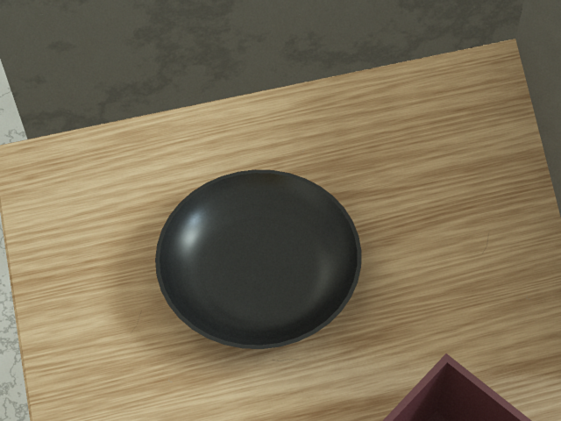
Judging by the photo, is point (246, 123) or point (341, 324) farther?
point (246, 123)

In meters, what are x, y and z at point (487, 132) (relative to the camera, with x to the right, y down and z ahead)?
(0.158, -0.059, 0.931)

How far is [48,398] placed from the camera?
2.701 feet

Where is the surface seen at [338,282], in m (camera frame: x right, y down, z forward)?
(0.040, 0.050, 0.850)

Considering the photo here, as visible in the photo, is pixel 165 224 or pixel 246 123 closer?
pixel 165 224

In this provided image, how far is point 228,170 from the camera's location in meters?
0.92

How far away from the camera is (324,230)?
34.45 inches

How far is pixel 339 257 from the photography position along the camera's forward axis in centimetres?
86.1

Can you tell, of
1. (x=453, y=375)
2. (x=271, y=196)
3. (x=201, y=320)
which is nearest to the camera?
(x=453, y=375)

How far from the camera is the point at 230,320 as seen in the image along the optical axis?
84.5cm

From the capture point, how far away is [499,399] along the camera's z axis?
0.73m

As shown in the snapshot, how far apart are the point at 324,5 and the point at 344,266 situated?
55.7cm

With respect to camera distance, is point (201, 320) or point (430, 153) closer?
point (201, 320)

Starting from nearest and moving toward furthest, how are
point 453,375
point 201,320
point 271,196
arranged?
1. point 453,375
2. point 201,320
3. point 271,196

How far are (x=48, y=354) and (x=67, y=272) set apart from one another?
65 millimetres

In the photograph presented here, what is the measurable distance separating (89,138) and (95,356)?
0.604ft

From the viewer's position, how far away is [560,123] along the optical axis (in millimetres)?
867

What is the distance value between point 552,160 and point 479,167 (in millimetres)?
53

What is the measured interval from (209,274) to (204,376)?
0.251ft

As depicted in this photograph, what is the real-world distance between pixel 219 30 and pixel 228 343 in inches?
23.49

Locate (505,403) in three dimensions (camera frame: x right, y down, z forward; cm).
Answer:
(13.4, 11.5, 73.0)

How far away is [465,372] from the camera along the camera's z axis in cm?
74.1

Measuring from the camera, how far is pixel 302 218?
88.4cm
